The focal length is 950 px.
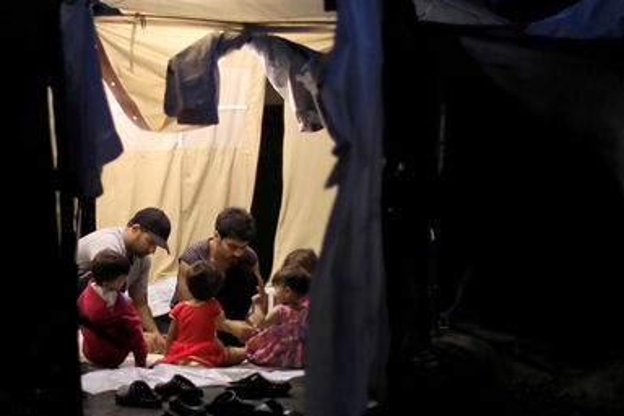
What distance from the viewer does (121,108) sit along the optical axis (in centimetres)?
764

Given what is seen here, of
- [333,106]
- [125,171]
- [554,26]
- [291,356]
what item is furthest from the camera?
[125,171]

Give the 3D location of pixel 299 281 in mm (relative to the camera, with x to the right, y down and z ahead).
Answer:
(-90, 512, 6721)

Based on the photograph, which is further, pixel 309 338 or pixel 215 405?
pixel 215 405

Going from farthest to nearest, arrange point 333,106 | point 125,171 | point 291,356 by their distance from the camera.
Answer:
point 125,171 > point 291,356 > point 333,106

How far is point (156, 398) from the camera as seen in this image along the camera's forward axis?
5.60 meters

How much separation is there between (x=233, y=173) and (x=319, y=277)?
17.0 feet

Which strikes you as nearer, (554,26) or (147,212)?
(554,26)

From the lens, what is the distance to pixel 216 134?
900 cm

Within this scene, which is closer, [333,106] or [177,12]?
[333,106]

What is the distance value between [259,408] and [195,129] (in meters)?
4.03

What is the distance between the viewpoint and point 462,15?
292 inches

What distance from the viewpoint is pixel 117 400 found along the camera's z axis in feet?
18.3

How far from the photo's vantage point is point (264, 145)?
920cm

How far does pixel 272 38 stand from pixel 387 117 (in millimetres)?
2635

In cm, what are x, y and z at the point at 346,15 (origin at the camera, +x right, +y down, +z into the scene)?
(15, -83, 409)

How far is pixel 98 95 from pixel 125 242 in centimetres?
293

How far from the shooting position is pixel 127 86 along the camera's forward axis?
7335 mm

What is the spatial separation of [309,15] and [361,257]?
3.48m

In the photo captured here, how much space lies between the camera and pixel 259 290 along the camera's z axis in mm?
7801

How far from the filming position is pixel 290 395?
6.00m

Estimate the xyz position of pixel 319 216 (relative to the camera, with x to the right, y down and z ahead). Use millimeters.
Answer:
(63, 82, 9071)

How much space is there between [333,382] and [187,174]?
17.1 ft
